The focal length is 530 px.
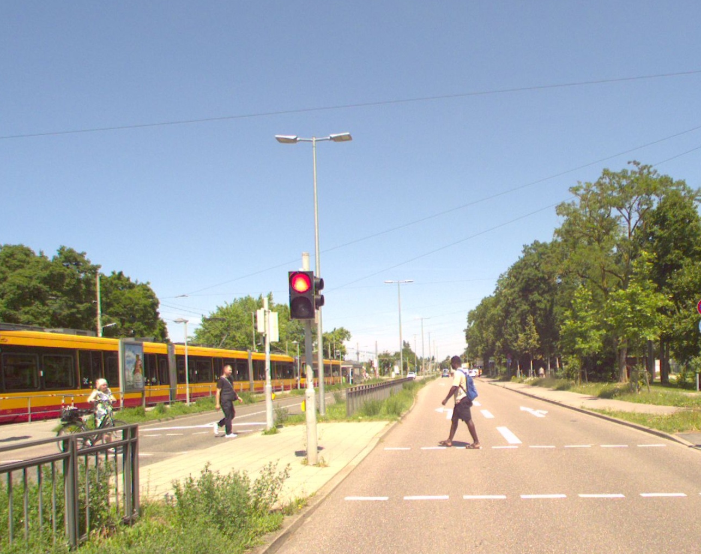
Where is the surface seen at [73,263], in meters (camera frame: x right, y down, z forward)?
(-28.53, -0.83, 63.21)

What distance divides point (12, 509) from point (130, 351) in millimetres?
18031

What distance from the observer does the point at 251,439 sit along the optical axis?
12199 mm

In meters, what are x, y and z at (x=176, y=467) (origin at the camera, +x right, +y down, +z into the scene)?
(-2.69, 2.99, 8.59)

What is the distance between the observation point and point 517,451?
8890mm

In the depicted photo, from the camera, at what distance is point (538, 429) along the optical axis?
39.1 ft

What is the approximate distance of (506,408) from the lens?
1910 cm

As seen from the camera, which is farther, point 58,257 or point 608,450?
point 58,257

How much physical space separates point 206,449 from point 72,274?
5545 cm

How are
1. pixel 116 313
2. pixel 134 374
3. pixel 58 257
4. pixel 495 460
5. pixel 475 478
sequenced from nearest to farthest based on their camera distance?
pixel 475 478 < pixel 495 460 < pixel 134 374 < pixel 58 257 < pixel 116 313

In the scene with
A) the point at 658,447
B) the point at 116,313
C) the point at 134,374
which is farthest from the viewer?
the point at 116,313

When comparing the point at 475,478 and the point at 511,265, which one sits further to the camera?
the point at 511,265

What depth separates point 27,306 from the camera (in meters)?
57.9

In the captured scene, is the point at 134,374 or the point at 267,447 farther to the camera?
the point at 134,374

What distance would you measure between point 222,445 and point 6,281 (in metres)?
53.7

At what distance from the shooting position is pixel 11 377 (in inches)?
779

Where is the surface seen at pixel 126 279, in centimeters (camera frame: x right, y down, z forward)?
(-3064, 102, 8229)

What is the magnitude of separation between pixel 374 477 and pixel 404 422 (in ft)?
26.5

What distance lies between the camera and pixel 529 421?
45.8ft

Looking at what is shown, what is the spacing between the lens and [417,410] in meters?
19.5

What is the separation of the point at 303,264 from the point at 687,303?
29.7 meters

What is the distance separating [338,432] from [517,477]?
19.8ft

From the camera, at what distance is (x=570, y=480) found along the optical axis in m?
6.49
